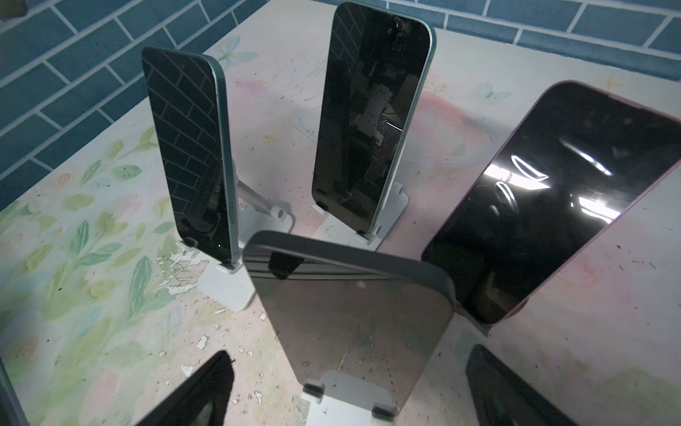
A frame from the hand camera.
How far laterally do the gripper fingers have to travel to be aligned with the dark phone at (185, 77)? Round it. Reply in plain English.
10 cm left to line up with the dark phone at (185, 77).

In the wrist camera image, what side-to-side and up-down translation aligns the tool tip with the black glossy phone at (381, 46)? Round it. Tell me briefly.
2 cm right and 11 cm up.

Are my finger tips less than 7.8 cm off from the hinged white stand at (334, 231)? Answer yes or no.
no

